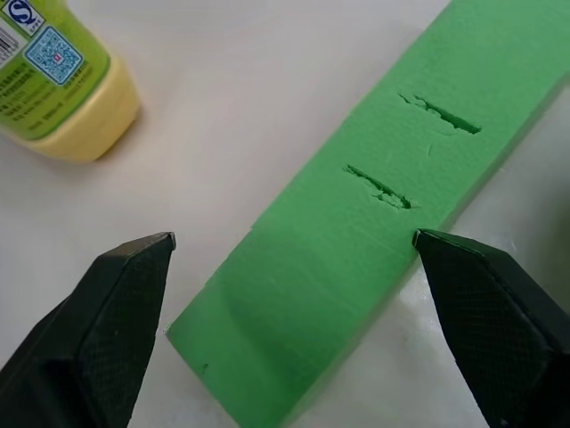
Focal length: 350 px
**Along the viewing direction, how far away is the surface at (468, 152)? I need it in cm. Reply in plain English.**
Maybe 10.4 cm.

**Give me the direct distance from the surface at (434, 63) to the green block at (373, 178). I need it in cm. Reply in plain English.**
Straight line: 4.6 cm.

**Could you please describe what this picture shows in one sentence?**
A long green block with two slits in its top lies on a pale surface between two dark gripper fingers, with part of a yellow bottle with a green label at the upper left.

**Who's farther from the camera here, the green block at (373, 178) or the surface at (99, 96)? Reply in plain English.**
The surface at (99, 96) is deeper.

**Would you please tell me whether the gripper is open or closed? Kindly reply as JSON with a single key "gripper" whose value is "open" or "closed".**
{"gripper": "open"}

